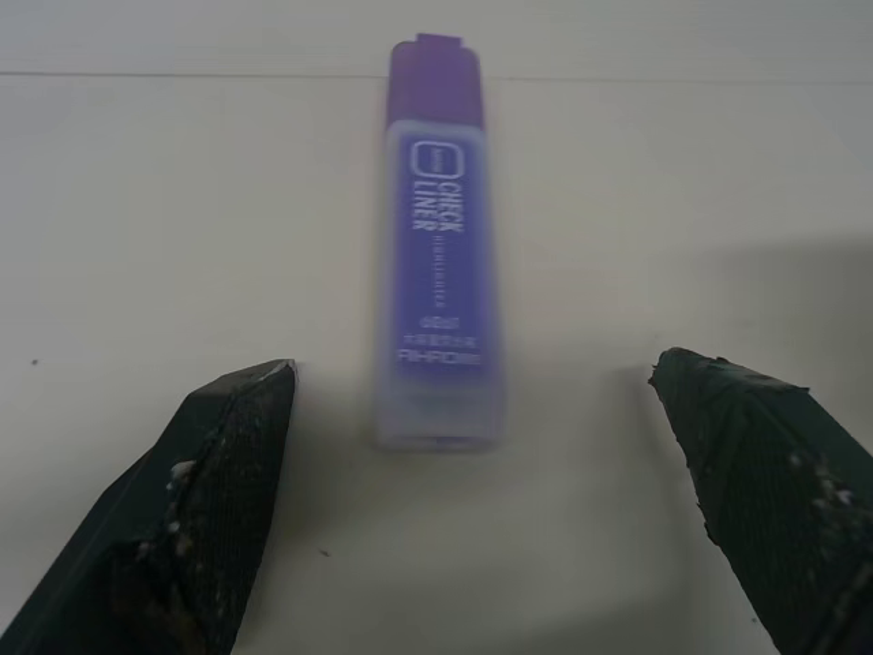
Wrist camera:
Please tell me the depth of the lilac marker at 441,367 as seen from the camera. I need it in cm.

Approximately 9.1 centimeters

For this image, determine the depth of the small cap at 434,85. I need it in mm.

Approximately 133 millimeters

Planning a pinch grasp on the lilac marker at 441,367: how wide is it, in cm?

Approximately 2.0 centimeters

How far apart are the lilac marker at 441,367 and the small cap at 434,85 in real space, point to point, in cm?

Approximately 7.9 centimeters

